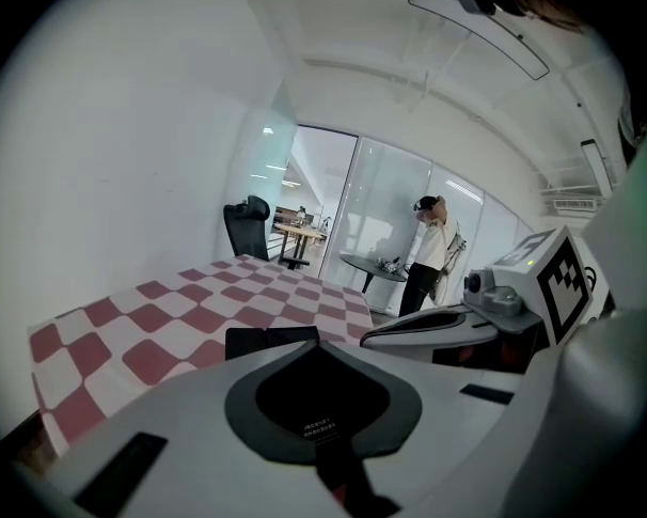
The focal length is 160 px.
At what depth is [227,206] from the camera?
0.88m

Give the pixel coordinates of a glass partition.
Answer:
(380, 200)

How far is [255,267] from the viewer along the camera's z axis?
0.63 meters

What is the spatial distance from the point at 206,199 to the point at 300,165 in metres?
1.84

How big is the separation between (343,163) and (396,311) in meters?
2.36

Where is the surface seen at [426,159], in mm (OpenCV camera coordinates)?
(1426, -1369, 1833)

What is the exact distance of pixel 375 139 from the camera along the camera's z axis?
1852mm

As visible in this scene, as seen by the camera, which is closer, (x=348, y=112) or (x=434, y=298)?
(x=434, y=298)

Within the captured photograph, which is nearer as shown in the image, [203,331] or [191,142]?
[203,331]

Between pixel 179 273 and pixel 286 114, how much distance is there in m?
2.11

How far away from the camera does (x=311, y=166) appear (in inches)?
93.39

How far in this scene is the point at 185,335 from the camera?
0.704ft

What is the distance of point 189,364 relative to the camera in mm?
170

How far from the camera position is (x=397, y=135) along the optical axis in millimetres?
1794

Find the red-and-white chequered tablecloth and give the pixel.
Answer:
[187, 308]

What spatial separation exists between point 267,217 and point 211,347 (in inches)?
46.16

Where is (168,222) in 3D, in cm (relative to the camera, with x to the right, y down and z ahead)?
(-92.7, -22.5, 72.5)

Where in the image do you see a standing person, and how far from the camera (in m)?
(431, 253), 1.365 m

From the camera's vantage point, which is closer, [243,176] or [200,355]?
[200,355]

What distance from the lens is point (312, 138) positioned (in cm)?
215.0
